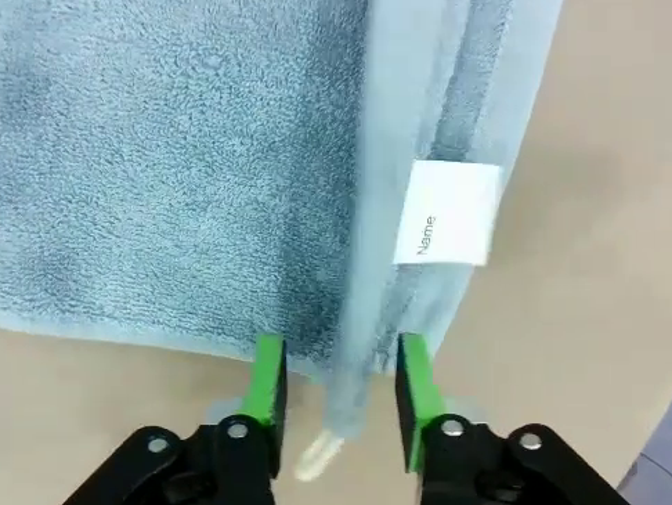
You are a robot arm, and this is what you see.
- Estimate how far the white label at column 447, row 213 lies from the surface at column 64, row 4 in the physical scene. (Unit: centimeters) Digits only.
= 13.2
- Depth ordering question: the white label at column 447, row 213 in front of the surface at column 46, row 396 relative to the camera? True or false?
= true
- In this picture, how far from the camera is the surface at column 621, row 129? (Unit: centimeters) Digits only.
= 15.8
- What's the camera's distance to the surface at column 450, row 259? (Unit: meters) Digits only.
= 0.150
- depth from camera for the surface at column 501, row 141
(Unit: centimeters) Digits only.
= 15.1
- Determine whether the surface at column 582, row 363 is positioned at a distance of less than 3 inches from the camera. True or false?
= false
